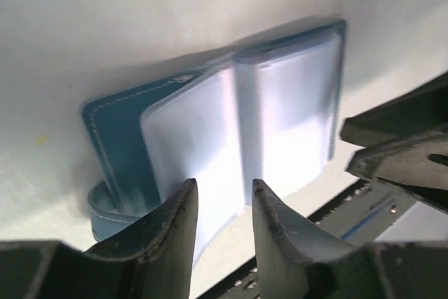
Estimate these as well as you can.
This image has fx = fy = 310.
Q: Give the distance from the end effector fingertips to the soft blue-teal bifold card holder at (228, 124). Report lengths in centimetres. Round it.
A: 3 cm.
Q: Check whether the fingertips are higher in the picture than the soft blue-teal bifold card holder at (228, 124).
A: No.
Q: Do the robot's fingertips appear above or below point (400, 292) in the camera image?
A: Above.
